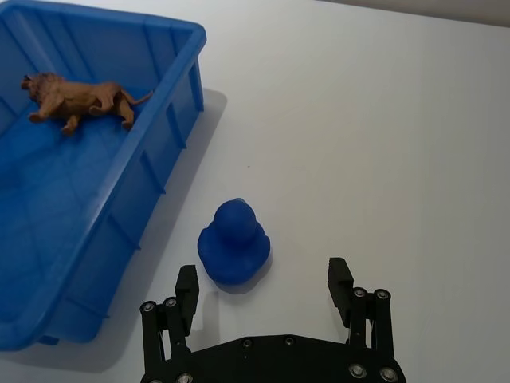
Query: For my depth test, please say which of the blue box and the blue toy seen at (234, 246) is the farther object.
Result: blue box
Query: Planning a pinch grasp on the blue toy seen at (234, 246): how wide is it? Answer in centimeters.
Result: 4.3
